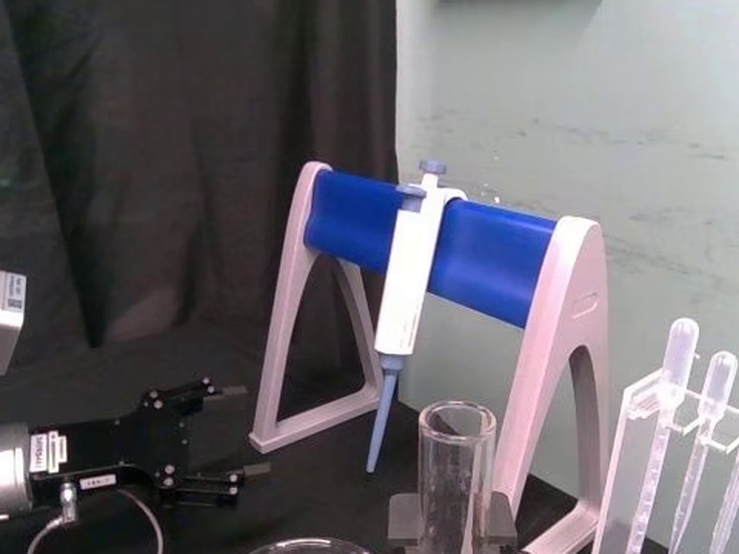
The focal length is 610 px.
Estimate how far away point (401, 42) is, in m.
0.903
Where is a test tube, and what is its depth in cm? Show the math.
Pixel: (456, 447)
Edges: (421, 519), (487, 519)
Span in pixels = 487 - 421 = 66 px
True span ≈ 1.6 cm
Distance from the camera = focal length · true span / span in pixels = 610 · 1.6 / 66 = 14.8 cm
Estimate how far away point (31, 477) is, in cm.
37.5
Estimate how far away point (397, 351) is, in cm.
43.5
